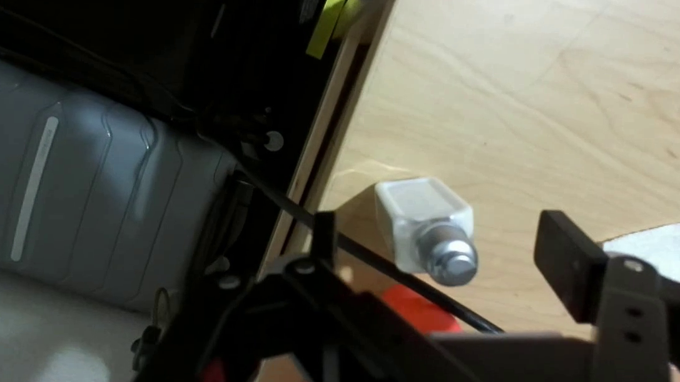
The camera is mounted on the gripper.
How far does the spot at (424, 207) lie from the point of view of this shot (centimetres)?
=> 18.2
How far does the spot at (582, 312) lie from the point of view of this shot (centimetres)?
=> 13.0
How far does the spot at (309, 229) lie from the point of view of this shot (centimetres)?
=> 21.9
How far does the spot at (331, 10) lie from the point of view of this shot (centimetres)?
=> 86.4
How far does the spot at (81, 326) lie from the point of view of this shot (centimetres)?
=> 82.2
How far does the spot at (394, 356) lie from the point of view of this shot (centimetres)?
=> 8.1
